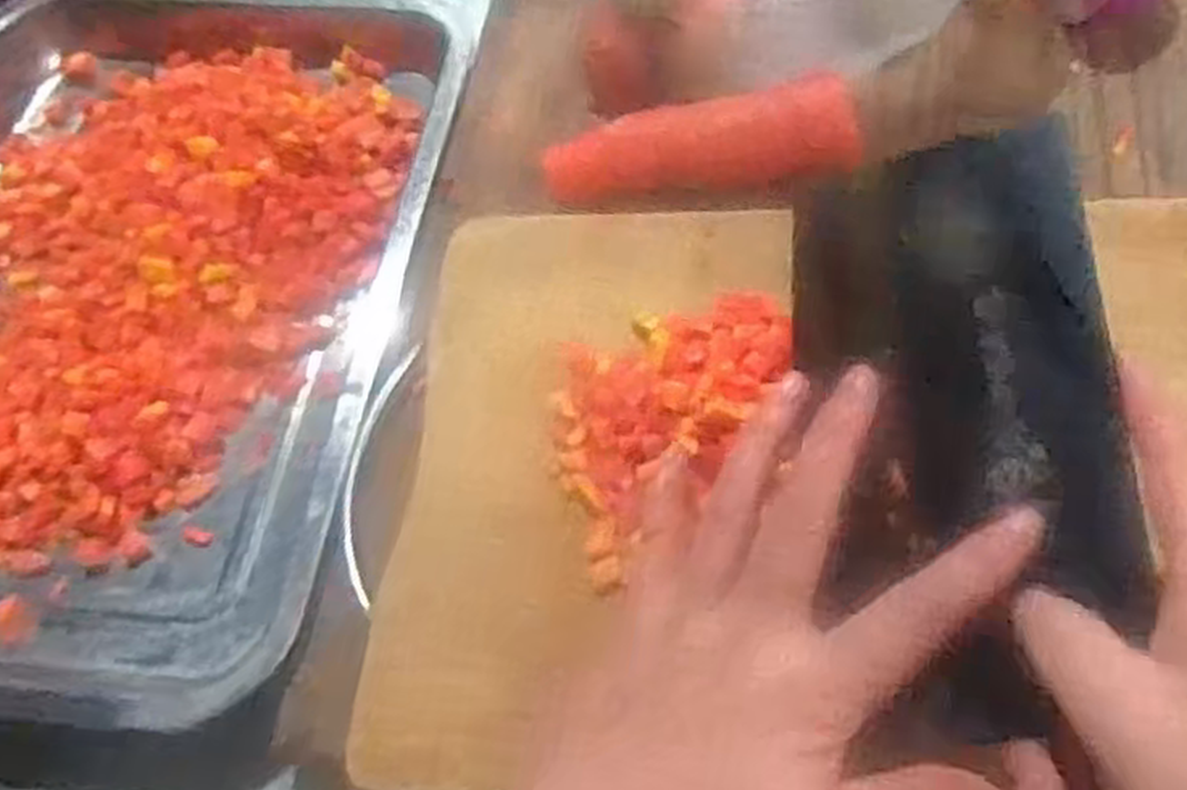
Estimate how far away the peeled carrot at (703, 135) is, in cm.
43.4
